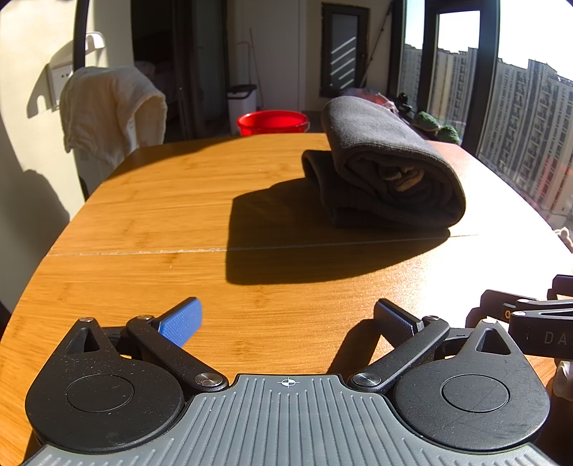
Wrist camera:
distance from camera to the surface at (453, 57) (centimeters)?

~118.0 cm.

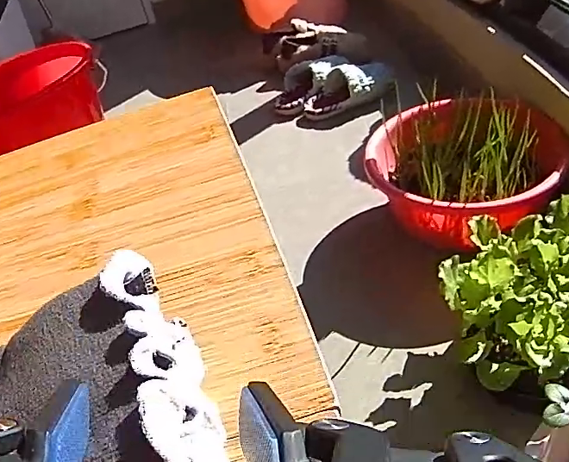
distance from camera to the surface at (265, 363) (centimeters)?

~21.8 cm.

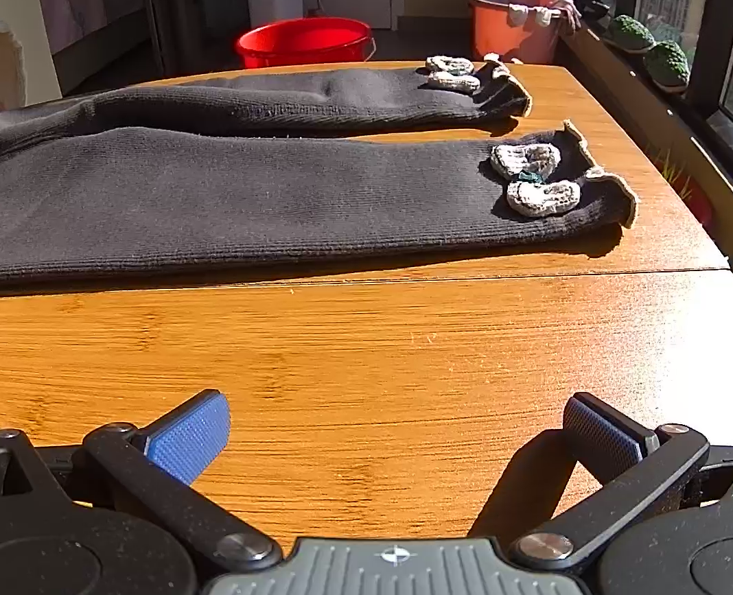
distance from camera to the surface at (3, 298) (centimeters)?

~20.7 cm.

